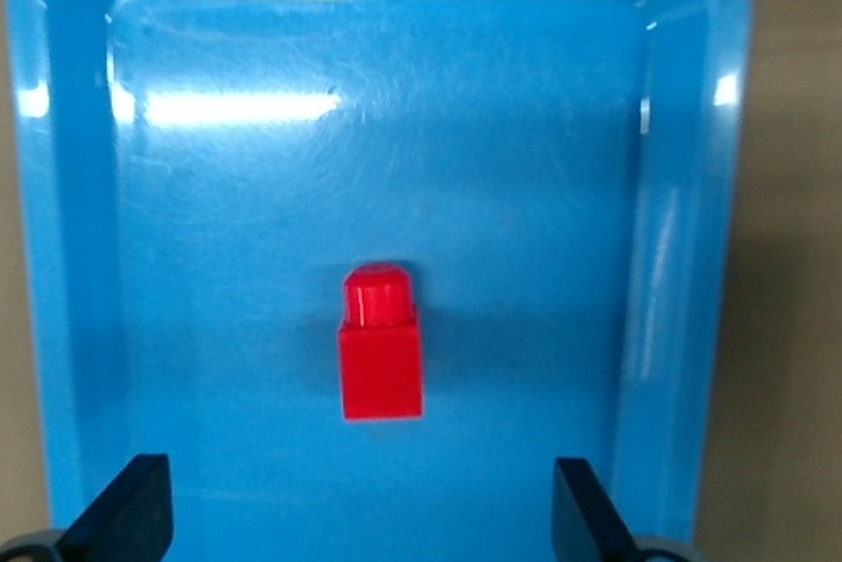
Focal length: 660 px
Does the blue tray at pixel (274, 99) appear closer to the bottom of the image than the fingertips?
No.
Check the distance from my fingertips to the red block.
Roughly 3.5 inches.
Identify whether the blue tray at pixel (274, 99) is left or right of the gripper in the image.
Left.
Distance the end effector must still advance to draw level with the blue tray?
Roughly 4.2 inches.
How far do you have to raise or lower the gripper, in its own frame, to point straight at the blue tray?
4.5 inches up.
